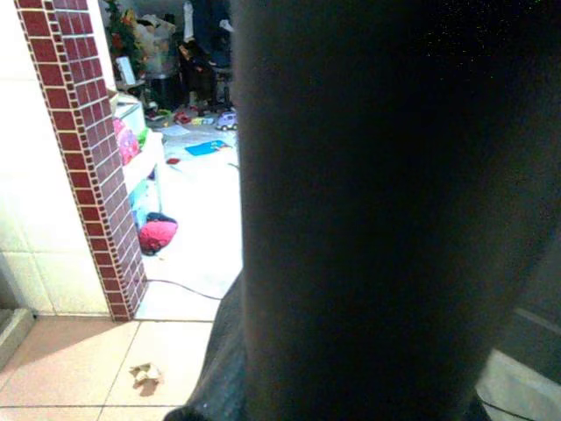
What depth would a depth sensor at the camera report for the spot at [74, 380], in millimeters? No need to be exact.

935

Estimate the true distance between the spot at [46, 94] and the spot at [74, 380]. Use millimeters. No need to be exact.

717

What distance is the spot at [401, 260] from the camera at, in millimeters? No need to be exact.

61

Given 400 mm, is the spot at [46, 94] nearer the camera than that?

No

Seen from the camera, which is farther off, the spot at [35, 86] or the spot at [55, 334]?

spot at [55, 334]

Estimate depth: the spot at [279, 276]. Use millimeters. No need to be exact.

69

Depth reading at the spot at [277, 346], in millimeters? No need to be exact.

73

